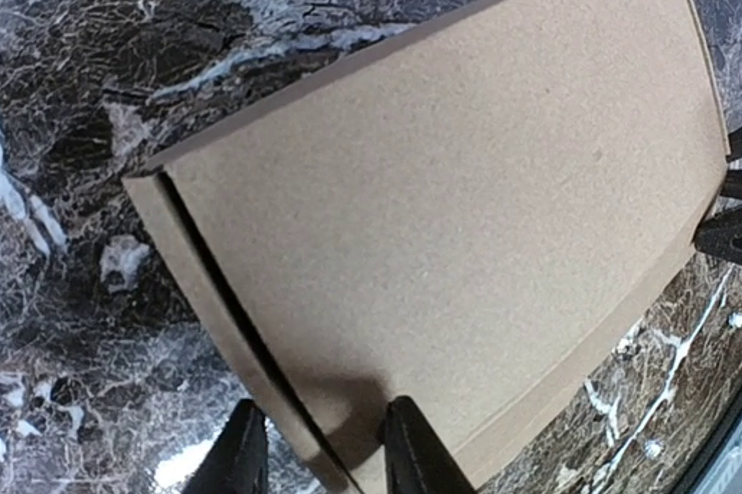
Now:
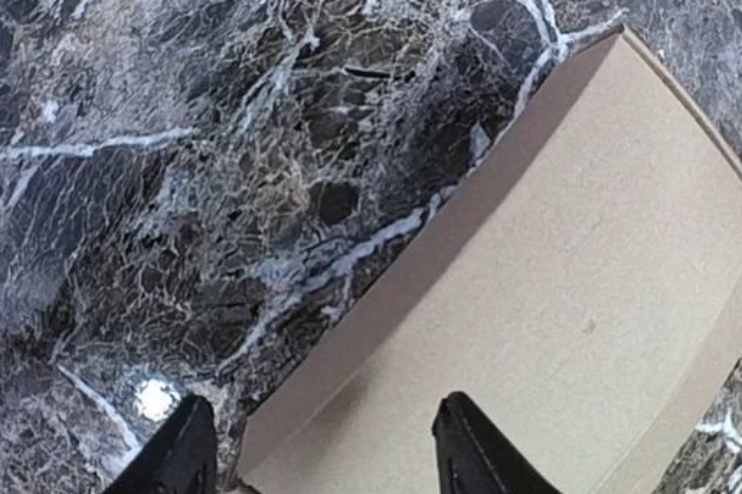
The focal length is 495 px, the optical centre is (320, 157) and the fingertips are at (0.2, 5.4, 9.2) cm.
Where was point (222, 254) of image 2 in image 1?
out of view
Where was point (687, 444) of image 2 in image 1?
[577, 409]
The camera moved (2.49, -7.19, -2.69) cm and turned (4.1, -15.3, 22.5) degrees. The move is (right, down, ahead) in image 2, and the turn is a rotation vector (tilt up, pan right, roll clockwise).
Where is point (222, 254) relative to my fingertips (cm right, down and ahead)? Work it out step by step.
Match in image 1: out of view, so can't triangulate
Estimated depth ≈ 17.1 cm
Right of the camera = (x - centre x) * depth / focal length = (222 - 320) * 17.1 / 495 = -3.4 cm
Down from the camera = (y - centre y) * depth / focal length = (254 - 157) * 17.1 / 495 = 3.4 cm
From the fingertips = (right, down, depth) - fingertips = (-3.4, 3.4, 17.1) - (0.2, 5.4, 9.2) = (-3.6, -2.0, 7.9) cm
Would closing now pinch that exact spot? no
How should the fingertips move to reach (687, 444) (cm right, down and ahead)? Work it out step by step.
Match in image 1: (577, 409)
Lens distortion: too large to triangulate
Estimated depth ≈ 16.4 cm
Right of the camera ≈ 17.7 cm
Down from the camera ≈ 13.8 cm
From the fingertips = (right, down, depth) - fingertips = (17.7, 13.8, 16.4) - (0.2, 5.4, 9.2) = (17.5, 8.4, 7.2) cm
Would closing now pinch that exact spot? no
